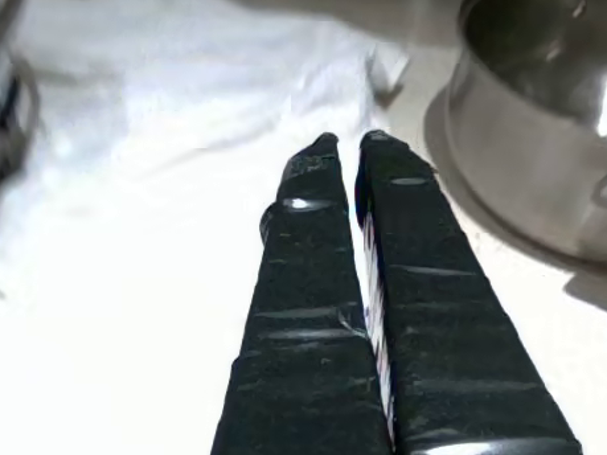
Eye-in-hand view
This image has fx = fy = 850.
Is the spot at pixel x=255, y=191 nearer the camera than the spot at pixel x=520, y=114 is?
no
Say which is more distant from the camera: the spot at pixel x=474, y=172 or the spot at pixel x=33, y=304.
spot at pixel x=474, y=172
Estimate the distance that separates the spot at pixel x=33, y=304 and the spot at pixel x=520, y=114. Measure in centimeters. Number only.
30.3
